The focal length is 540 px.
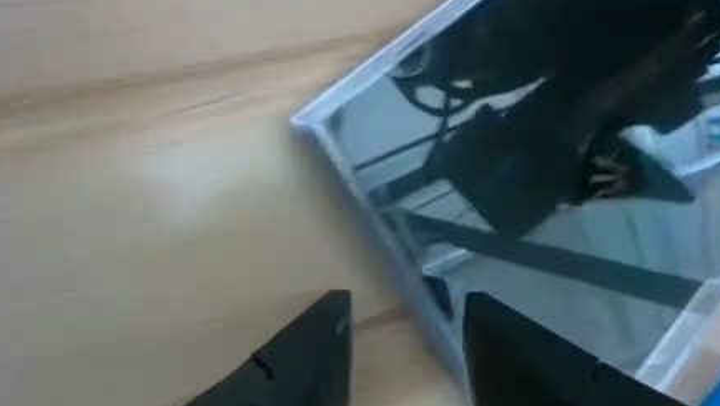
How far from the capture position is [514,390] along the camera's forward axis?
0.258 feet

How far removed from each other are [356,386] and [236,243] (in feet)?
0.13

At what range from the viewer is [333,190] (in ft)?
0.33

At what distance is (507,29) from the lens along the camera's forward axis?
112 millimetres

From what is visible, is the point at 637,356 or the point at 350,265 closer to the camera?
the point at 350,265

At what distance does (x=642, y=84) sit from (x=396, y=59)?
2.81 inches

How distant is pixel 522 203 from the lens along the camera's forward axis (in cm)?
12.0

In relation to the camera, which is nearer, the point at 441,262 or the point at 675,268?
the point at 441,262

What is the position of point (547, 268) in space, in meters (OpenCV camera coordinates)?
(0.044, 0.015, 0.126)

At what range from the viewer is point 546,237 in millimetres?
124

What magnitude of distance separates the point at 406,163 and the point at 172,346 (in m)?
0.05

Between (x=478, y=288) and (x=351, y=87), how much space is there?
51mm

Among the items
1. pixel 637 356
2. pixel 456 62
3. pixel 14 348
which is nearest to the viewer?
pixel 14 348

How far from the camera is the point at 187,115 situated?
0.292 ft

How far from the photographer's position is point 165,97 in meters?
0.09

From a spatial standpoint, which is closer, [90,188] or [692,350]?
[90,188]

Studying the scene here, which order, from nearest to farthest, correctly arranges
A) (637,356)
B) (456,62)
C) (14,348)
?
(14,348), (456,62), (637,356)

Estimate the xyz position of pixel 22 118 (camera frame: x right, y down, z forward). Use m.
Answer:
(-0.049, -0.012, 0.079)

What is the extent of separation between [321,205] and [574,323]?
0.245 feet

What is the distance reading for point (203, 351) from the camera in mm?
95

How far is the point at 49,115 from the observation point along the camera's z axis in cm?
8.0

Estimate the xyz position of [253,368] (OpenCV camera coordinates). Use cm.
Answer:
(-1.4, 2.2, 7.1)

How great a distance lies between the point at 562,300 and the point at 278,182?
77 millimetres
